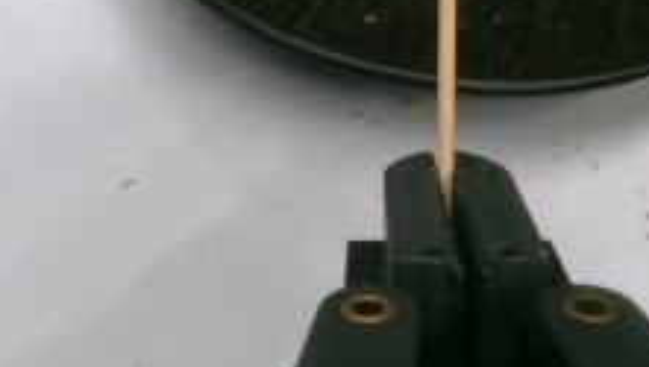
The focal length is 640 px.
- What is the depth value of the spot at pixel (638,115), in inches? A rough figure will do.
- 6in
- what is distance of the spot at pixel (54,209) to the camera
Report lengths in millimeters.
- 151mm
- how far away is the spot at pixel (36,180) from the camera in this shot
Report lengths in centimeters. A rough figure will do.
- 15cm
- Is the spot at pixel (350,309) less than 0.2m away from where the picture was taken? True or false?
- True
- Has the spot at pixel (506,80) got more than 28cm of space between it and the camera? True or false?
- False
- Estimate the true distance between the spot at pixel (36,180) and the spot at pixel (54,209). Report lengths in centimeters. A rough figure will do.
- 1cm
